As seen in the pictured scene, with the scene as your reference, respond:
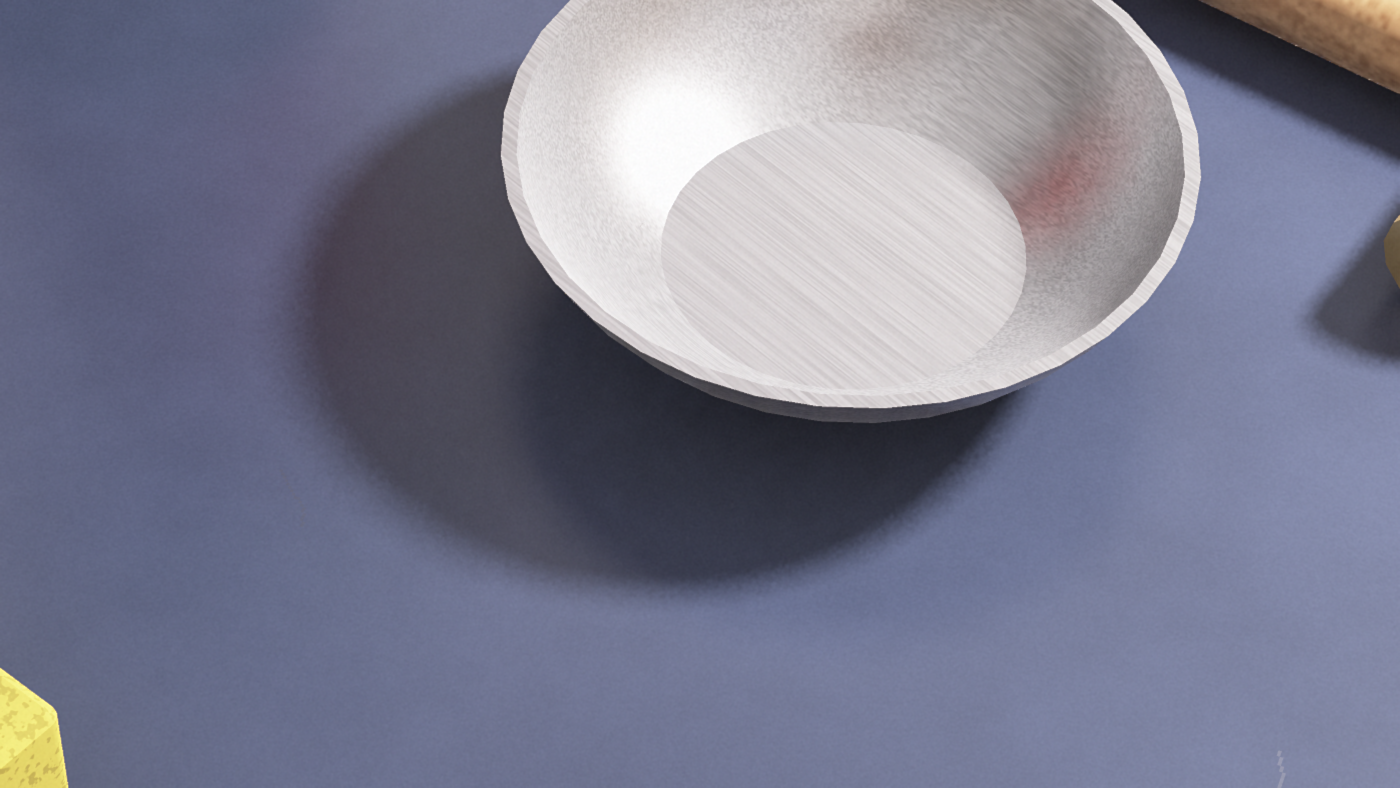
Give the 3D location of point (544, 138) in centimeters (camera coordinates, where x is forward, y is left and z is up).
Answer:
(81.7, 3.0, 5.0)

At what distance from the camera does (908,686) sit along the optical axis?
0.763 meters

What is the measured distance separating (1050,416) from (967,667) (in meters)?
0.064

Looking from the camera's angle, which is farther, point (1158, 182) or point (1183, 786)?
point (1158, 182)

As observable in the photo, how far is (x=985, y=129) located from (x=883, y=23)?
0.101 feet

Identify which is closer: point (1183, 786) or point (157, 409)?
point (1183, 786)

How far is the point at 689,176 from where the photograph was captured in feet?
2.760

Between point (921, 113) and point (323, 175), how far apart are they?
0.122m

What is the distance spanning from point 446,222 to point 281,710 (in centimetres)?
12.4

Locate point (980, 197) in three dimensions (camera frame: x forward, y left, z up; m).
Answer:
(0.839, -0.056, 0.039)

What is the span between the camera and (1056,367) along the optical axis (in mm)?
771

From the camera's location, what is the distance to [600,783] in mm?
748

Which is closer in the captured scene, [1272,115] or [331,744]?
[331,744]

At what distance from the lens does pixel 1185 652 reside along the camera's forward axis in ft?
2.526

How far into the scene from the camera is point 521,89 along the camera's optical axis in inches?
32.05

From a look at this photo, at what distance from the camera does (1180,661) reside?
76.8 centimetres

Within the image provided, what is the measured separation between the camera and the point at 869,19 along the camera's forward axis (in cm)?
85.4

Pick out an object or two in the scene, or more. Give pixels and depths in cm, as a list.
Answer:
- bowl [852,190]: 84.0 cm
